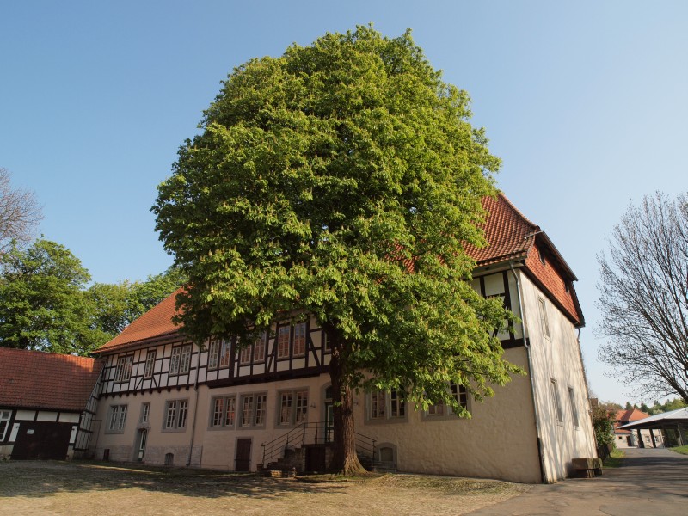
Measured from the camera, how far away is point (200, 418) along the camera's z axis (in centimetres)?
2342

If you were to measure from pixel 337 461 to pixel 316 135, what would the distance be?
8758mm

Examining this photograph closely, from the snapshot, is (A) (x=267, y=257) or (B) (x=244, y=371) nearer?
(A) (x=267, y=257)

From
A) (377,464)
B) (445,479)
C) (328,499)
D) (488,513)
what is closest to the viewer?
(488,513)

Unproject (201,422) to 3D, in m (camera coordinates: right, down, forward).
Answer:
(-6.86, 7.94, 23.30)

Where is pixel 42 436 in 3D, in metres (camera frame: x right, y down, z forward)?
(-16.43, 9.73, 26.34)

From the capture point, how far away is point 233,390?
22500mm

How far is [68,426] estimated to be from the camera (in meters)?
27.4

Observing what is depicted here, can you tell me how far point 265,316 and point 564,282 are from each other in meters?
16.7

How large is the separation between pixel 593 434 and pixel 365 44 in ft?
64.2

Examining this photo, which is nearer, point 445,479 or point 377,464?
point 445,479

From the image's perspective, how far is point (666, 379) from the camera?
23.2 m

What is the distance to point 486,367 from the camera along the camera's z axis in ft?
38.0

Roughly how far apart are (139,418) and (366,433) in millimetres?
15454

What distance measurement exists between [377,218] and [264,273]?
279cm

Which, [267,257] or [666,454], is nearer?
[267,257]

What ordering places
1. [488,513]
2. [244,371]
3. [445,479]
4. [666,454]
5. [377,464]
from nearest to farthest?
[488,513]
[445,479]
[377,464]
[244,371]
[666,454]

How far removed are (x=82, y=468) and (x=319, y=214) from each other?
15897 millimetres

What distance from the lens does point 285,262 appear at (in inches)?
468

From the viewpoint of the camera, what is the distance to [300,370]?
19922 mm

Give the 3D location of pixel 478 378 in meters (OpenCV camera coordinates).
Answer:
(3.27, 2.93, 11.73)

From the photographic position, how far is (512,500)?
10.3 meters

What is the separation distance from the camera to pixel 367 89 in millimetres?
12117
